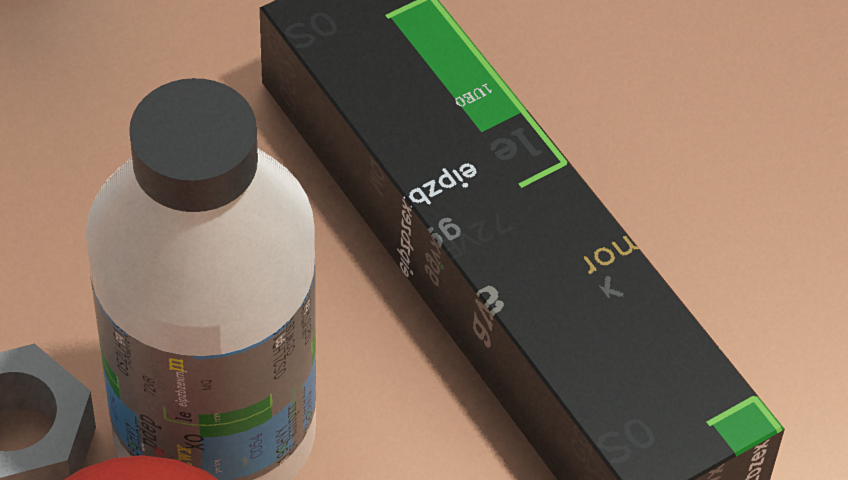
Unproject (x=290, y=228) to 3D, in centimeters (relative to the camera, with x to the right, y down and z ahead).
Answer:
(-3.3, -0.3, 64.1)

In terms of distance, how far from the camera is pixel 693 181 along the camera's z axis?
0.783 meters

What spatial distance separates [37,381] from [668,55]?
0.741 feet

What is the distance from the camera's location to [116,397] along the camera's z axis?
0.688m

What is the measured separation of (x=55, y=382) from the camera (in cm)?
71.4

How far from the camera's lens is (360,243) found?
30.19 inches

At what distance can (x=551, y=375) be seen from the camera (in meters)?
0.699

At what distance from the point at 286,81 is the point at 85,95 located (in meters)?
0.065

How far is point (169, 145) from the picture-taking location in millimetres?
613

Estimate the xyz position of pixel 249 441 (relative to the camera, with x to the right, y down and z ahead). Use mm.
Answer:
(-46, 53, 687)

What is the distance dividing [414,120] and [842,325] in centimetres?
13.7

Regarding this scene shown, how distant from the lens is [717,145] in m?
0.791

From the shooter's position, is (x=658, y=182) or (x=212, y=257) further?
(x=658, y=182)

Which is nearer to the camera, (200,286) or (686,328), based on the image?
(200,286)

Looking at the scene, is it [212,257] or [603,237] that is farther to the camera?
[603,237]

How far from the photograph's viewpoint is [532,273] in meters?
0.717

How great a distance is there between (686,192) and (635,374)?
9.8cm
